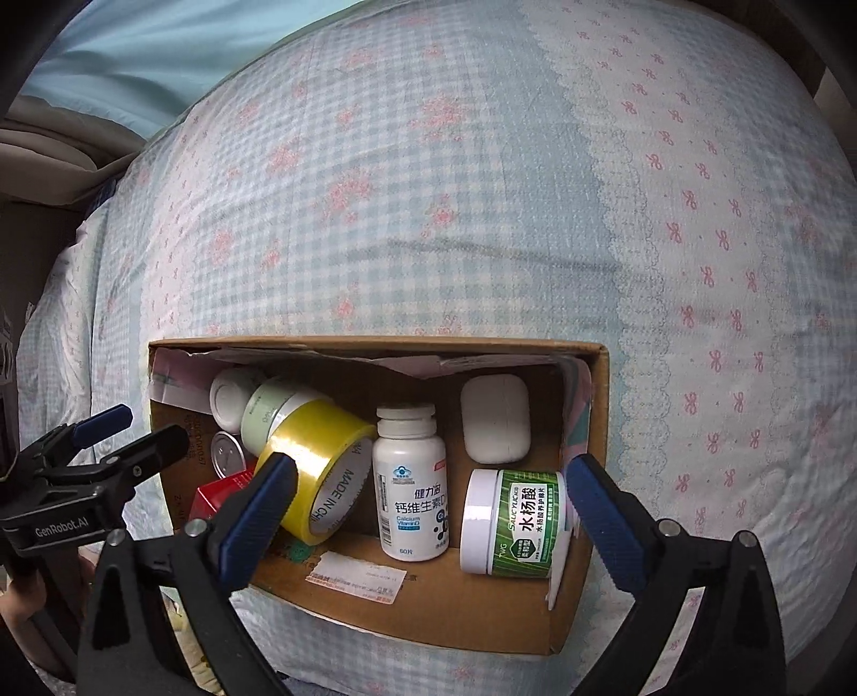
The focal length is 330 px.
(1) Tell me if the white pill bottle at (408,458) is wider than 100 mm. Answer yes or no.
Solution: No.
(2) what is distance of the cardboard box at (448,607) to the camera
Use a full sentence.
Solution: The camera is separated from the cardboard box at (448,607) by 158 mm.
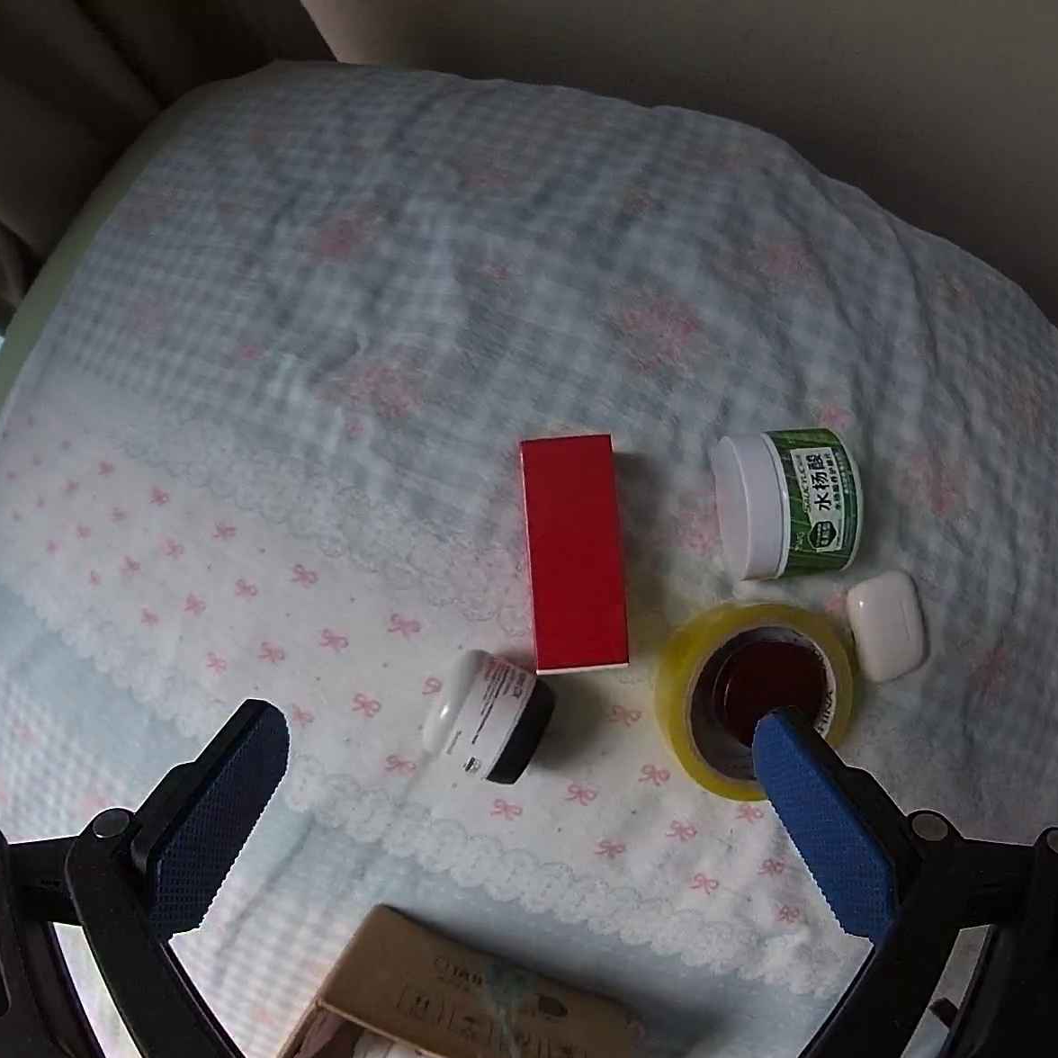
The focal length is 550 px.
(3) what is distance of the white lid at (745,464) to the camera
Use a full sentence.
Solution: The camera is separated from the white lid at (745,464) by 218 mm.
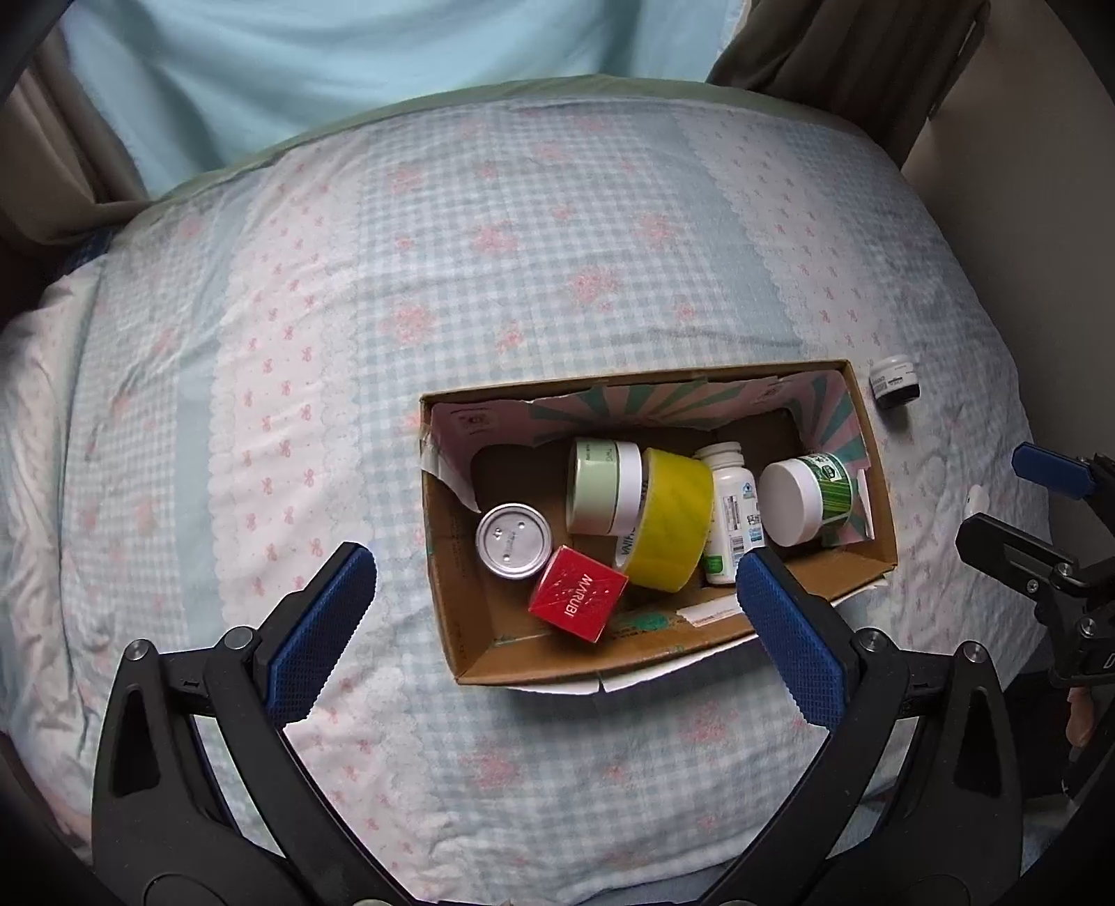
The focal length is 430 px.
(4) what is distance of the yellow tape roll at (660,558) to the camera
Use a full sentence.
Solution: The camera is separated from the yellow tape roll at (660,558) by 246 mm.
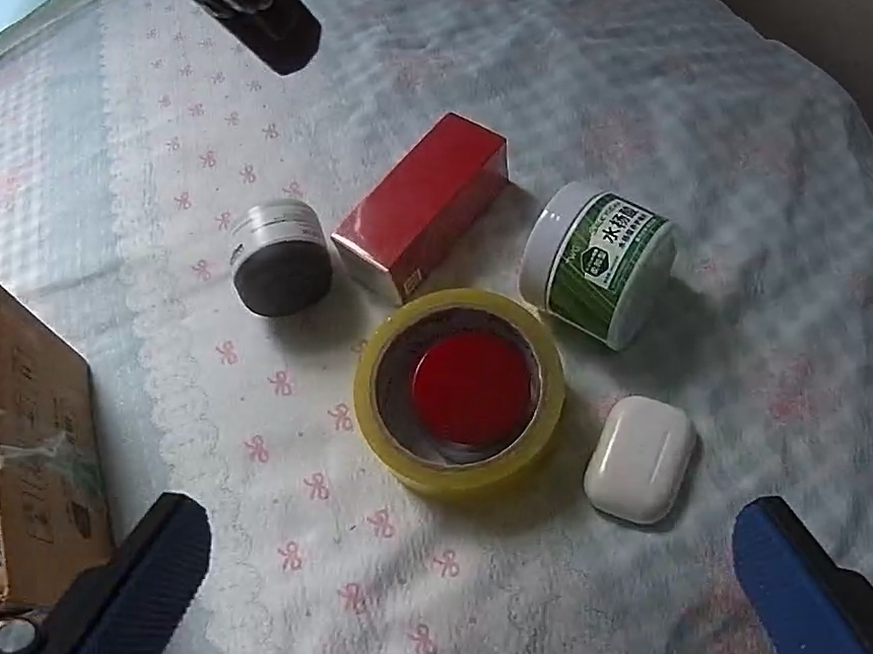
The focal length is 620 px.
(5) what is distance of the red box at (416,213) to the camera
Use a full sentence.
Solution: The camera is separated from the red box at (416,213) by 319 mm.
